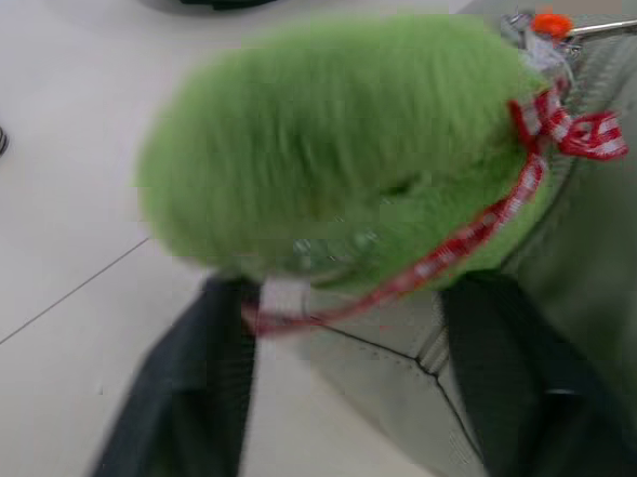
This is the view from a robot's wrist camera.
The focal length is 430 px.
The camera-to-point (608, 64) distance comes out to 8 centimeters.
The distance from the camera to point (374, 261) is 8 centimeters.
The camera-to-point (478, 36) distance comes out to 7 centimeters.
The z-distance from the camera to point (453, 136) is 7 centimeters.
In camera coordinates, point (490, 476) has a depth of 8 centimeters.
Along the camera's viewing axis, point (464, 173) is 8 centimeters out.
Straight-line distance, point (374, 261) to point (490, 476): 4 centimeters.
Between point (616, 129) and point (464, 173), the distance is 3 centimeters.
